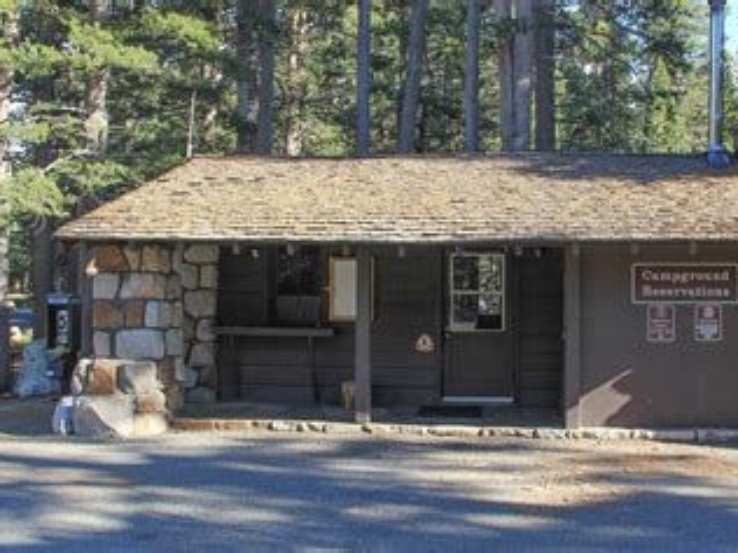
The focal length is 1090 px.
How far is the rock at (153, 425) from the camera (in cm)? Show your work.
Edge pixels: (133, 426), (169, 426)
Physical span ≈ 39.7 cm
Span in pixels = 169 − 133 = 36 px
Distance = focal length × physical span / span in pixels = 1090 × 39.7 / 36 = 1202.0 cm
